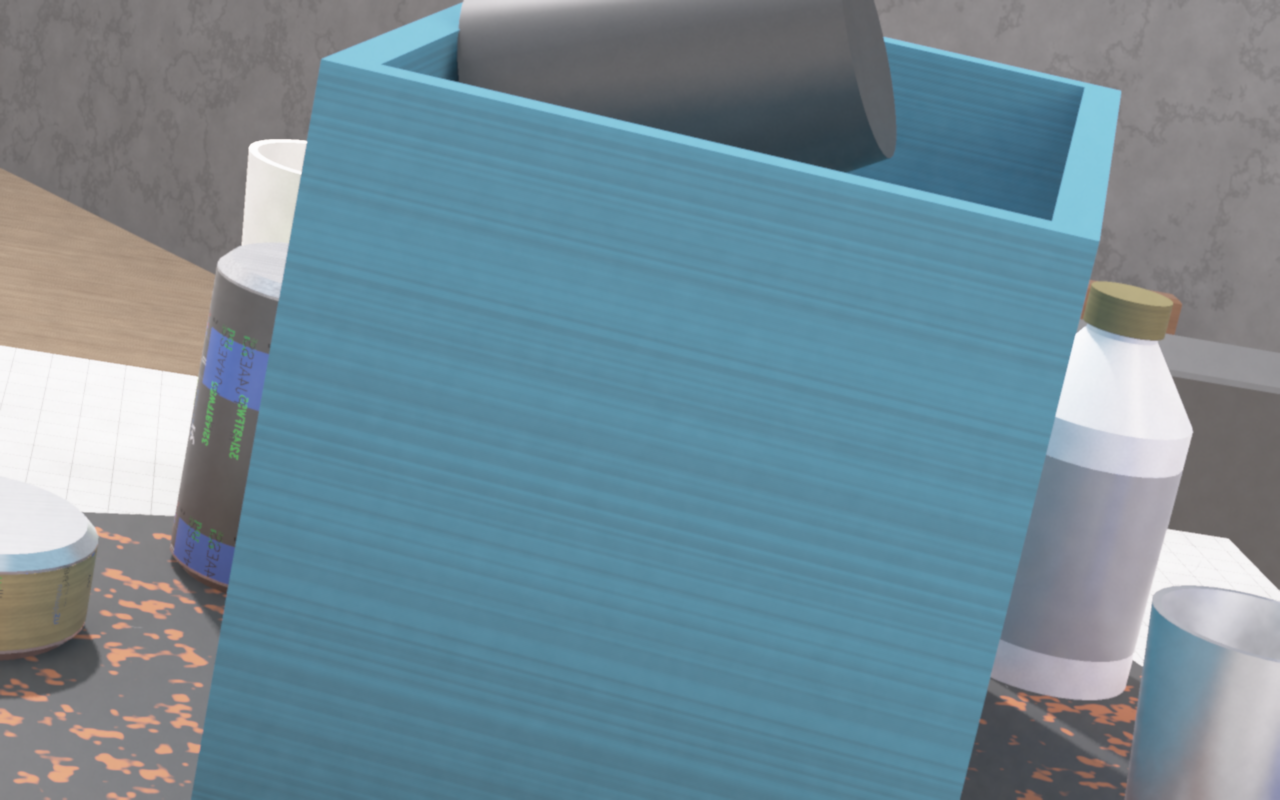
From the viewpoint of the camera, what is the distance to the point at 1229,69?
11.181 ft

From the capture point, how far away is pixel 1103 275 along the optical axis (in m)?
3.546

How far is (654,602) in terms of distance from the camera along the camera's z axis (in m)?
0.756

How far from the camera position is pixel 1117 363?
1045 millimetres

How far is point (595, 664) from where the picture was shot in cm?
76.3

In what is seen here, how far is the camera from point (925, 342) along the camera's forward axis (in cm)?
72.8

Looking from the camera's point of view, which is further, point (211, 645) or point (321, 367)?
point (211, 645)

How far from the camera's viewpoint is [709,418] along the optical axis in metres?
0.742

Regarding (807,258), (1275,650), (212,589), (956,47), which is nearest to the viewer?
(807,258)

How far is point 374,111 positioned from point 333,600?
0.130 meters

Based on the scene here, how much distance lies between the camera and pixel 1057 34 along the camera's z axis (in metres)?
3.577

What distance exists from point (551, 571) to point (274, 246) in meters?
0.288

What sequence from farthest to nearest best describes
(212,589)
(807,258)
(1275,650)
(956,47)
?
(956,47)
(212,589)
(1275,650)
(807,258)

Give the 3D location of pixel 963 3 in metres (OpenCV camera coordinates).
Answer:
(0.406, -0.498, 3.676)

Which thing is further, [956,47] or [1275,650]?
[956,47]

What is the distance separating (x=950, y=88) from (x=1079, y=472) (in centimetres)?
14.7

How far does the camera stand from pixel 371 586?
76.9cm

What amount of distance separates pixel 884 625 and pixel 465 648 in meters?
0.111

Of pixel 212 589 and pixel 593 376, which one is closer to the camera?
pixel 593 376

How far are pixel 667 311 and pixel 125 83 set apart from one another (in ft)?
14.127

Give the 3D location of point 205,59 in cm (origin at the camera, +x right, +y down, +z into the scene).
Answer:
(-70.8, -55.5, 476.7)

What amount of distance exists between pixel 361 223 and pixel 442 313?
0.101ft

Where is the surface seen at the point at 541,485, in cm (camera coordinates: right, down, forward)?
(-2.5, 2.2, 75.4)
